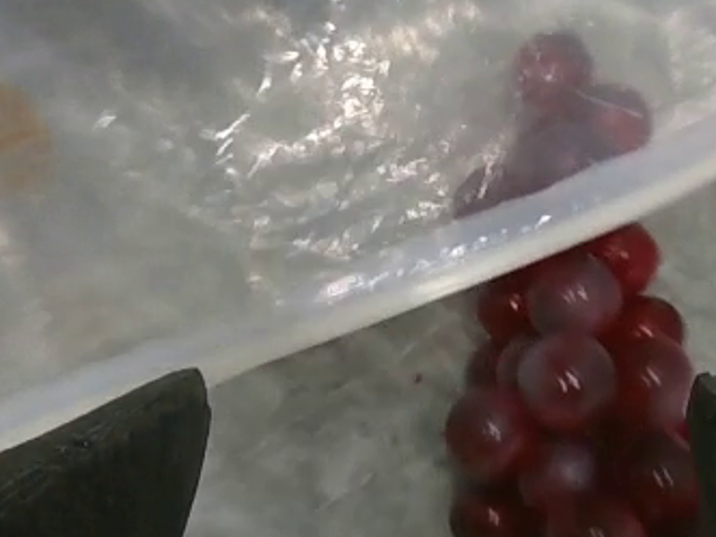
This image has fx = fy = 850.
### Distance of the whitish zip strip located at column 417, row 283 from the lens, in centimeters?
approximately 22 centimeters

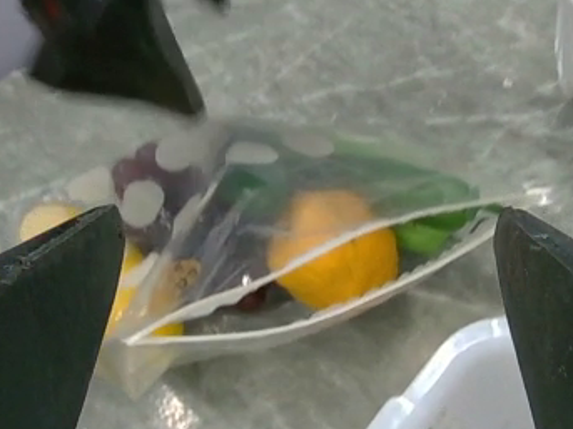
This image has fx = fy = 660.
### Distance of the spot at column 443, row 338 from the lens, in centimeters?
approximately 39 centimeters

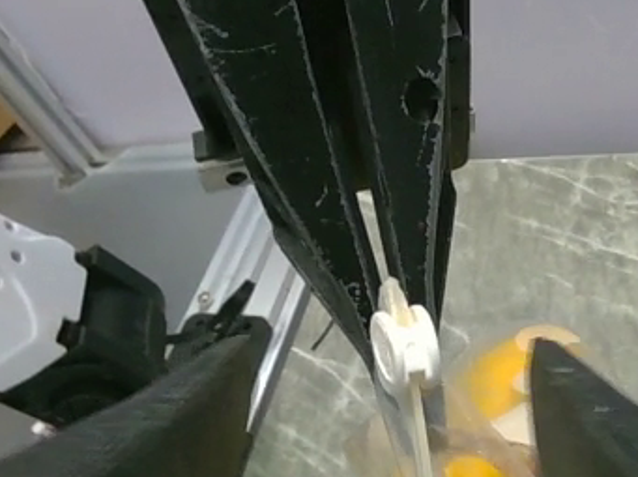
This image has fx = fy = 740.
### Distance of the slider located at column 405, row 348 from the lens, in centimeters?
approximately 15 centimeters

